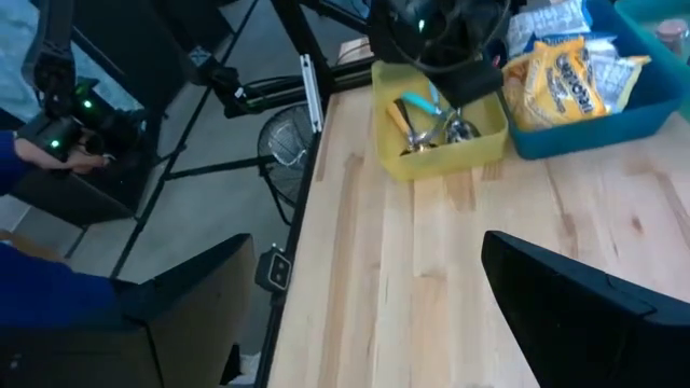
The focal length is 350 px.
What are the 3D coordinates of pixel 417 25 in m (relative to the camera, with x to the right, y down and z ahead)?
(0.075, -0.166, 0.349)

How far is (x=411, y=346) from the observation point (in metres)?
0.416

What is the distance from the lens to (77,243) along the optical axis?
2.336 m

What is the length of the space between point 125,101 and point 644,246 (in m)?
2.976

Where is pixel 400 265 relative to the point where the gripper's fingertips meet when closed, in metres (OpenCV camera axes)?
(0.068, 0.083, 0.371)

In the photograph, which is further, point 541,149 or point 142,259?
point 142,259

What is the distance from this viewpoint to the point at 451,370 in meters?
0.386

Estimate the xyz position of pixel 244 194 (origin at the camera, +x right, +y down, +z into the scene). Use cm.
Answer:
(-56.8, 1.9, 201.6)

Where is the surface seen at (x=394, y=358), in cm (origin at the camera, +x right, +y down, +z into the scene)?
(6.0, 19.9, 41.5)

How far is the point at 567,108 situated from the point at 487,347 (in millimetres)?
303

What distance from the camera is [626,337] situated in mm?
63

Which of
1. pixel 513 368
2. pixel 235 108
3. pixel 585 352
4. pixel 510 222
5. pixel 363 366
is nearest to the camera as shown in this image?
pixel 585 352

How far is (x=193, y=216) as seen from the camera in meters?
2.066

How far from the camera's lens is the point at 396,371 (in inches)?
15.97

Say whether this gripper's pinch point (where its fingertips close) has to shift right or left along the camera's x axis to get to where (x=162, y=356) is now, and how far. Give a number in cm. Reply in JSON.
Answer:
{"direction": "left", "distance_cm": 4.3}

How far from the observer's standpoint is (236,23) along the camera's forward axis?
3.507 meters

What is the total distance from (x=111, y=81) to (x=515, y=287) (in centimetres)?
301.8

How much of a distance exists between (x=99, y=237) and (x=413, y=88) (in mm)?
2423

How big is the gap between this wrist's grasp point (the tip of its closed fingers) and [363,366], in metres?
0.368

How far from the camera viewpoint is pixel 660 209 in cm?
39.9

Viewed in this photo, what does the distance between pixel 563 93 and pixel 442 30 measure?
17.5cm

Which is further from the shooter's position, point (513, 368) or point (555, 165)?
point (555, 165)

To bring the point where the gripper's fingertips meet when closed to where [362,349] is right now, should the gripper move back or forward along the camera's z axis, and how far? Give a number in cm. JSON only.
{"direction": "forward", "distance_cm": 32.5}

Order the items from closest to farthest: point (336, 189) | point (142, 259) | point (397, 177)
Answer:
point (397, 177) < point (336, 189) < point (142, 259)

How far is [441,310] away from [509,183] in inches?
7.97

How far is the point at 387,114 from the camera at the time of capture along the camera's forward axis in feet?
2.160

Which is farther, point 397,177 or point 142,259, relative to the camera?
point 142,259
